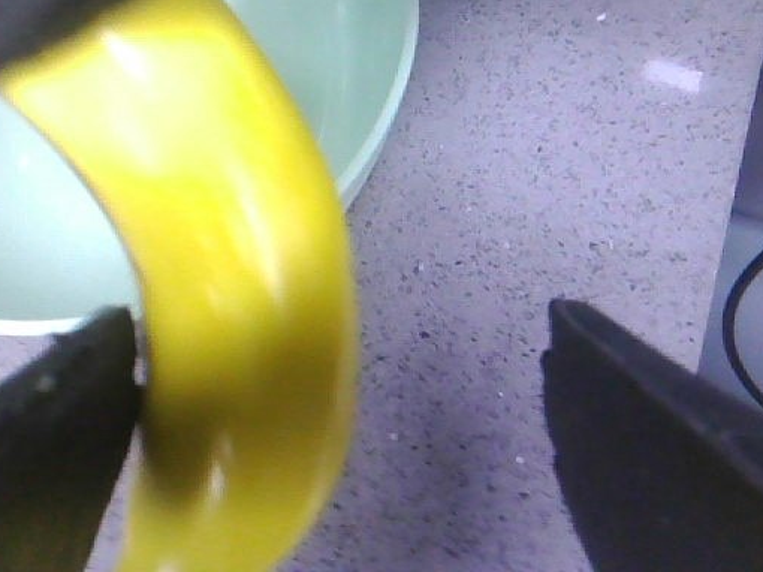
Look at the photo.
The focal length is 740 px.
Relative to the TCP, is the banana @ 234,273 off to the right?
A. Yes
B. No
B.
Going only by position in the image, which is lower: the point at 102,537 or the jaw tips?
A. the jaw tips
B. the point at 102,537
B.
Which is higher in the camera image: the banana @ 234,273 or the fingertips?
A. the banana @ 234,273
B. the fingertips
A.
